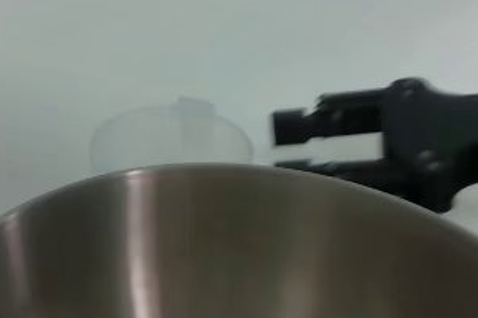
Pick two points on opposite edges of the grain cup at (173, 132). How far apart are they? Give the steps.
True size ≈ 8.7 cm
Edge pixels: (93, 139), (238, 128)
Size in pixels = √((238 − 93)² + (139 − 128)²) = 145 px
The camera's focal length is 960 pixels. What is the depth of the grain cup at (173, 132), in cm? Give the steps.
Distance = focal length × true size / size in pixels = 960 × 8.7 / 145 = 57.6 cm
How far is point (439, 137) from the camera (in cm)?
43.4
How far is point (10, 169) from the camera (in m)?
0.541
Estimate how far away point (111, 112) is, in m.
0.594
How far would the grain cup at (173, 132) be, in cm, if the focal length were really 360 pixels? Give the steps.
Distance = focal length × true size / size in pixels = 360 × 8.7 / 145 = 21.6 cm
